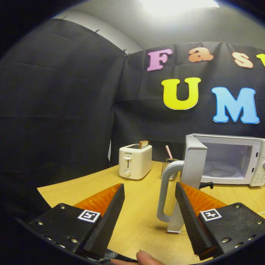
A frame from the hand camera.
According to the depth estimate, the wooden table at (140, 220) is 9.7 inches from the camera.
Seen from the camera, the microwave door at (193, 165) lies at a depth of 5.2 inches.
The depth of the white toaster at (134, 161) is 20.5 inches.
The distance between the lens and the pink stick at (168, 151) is 25.0 inches.
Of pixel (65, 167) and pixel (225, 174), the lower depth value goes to pixel (225, 174).
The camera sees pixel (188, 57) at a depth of 31.2 inches.
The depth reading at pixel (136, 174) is 20.6 inches.
